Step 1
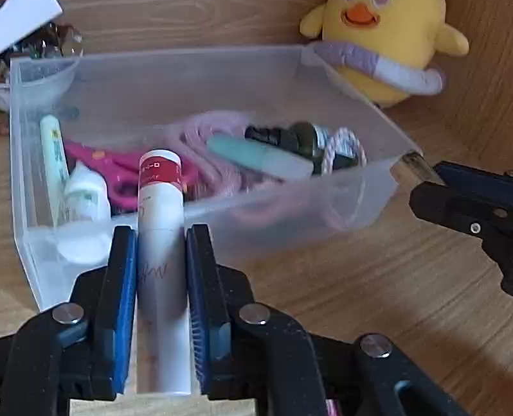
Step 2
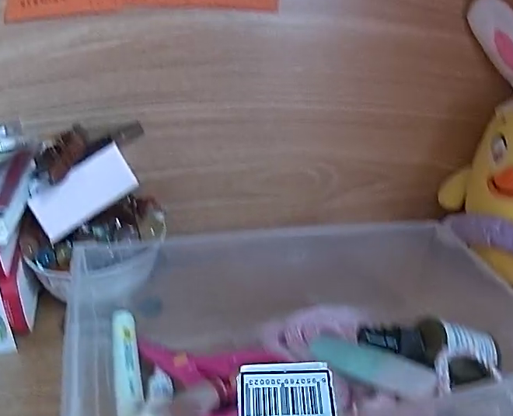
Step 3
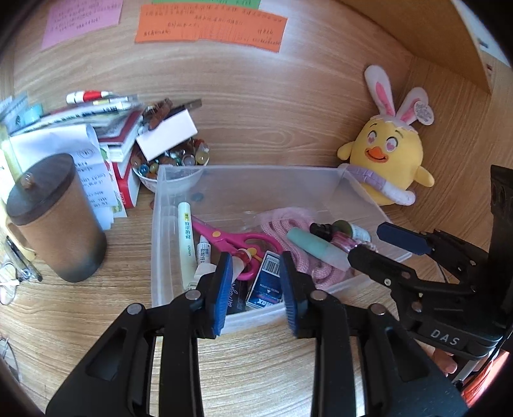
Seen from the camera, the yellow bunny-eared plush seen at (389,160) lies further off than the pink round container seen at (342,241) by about 9.7cm.
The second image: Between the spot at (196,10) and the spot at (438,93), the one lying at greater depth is the spot at (438,93).
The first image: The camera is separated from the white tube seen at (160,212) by 11.9cm.
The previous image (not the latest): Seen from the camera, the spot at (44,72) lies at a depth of 33.6cm.
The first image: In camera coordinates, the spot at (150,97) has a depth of 30.3cm.
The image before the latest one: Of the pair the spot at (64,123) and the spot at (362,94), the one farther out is the spot at (362,94).
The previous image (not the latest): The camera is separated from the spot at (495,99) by 44.9cm.
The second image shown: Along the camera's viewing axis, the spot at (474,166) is 42.7cm out.
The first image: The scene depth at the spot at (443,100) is 45.8cm.
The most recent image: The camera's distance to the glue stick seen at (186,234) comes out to 19.7cm.
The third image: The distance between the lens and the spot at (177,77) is 21.9cm.
